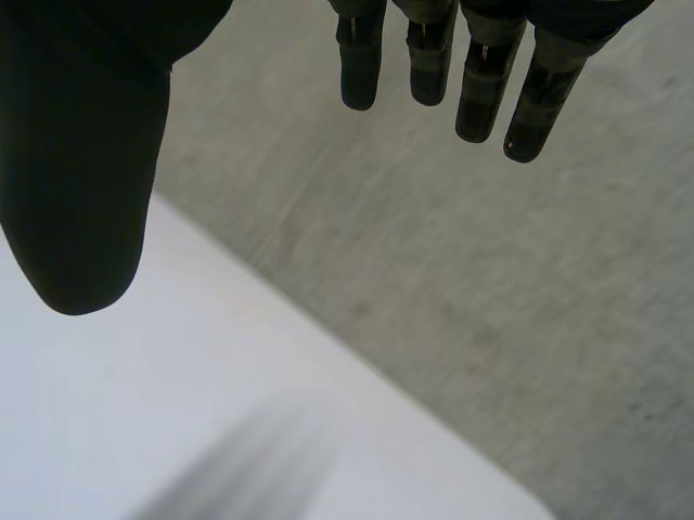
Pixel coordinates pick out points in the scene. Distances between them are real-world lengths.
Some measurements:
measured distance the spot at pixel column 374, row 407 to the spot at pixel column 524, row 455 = 26 centimetres
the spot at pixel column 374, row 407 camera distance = 62 centimetres
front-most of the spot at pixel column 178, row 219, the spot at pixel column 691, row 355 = The spot at pixel column 691, row 355
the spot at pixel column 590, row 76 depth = 60 centimetres
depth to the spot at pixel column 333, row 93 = 71 centimetres
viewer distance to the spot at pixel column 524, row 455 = 67 centimetres
